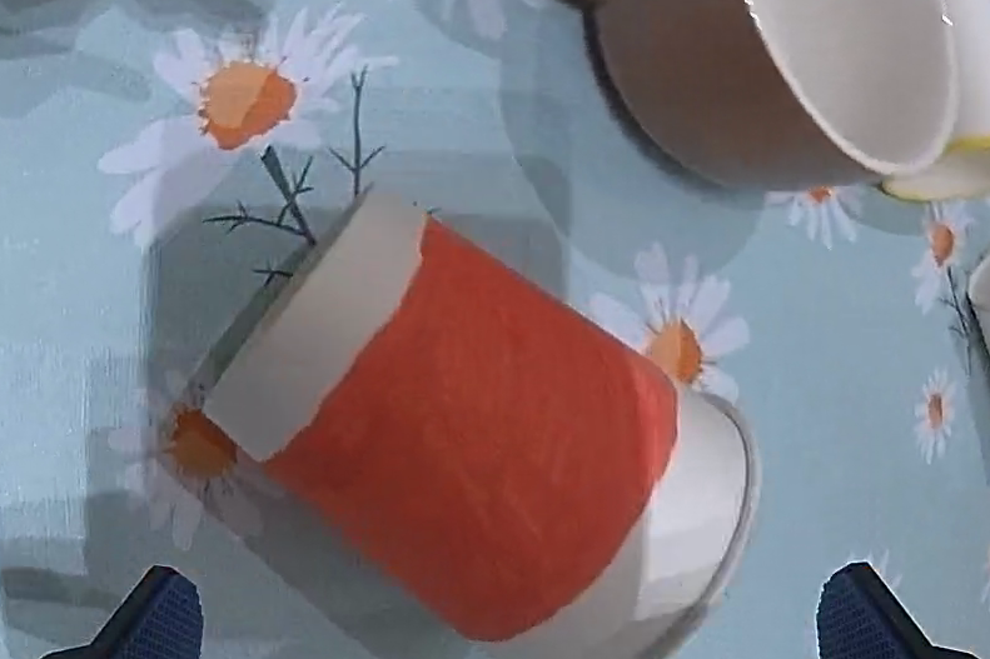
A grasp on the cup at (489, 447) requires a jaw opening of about 60 millimetres.
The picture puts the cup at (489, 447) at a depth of 122 millimetres.
